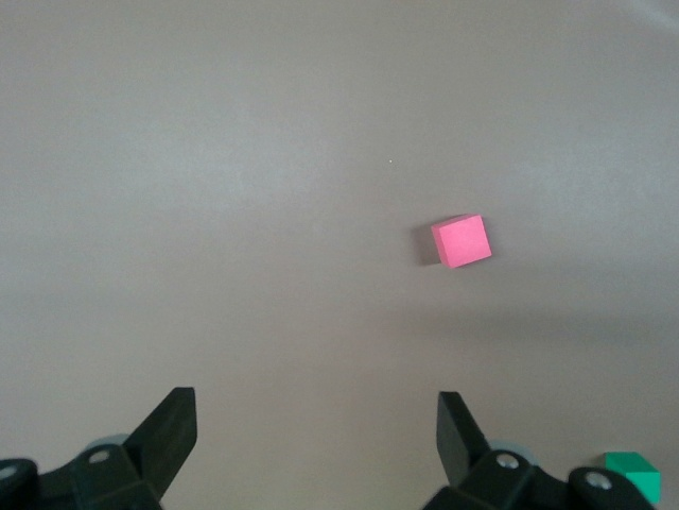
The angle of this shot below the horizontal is 83 deg.
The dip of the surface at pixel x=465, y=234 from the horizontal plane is 2 deg.
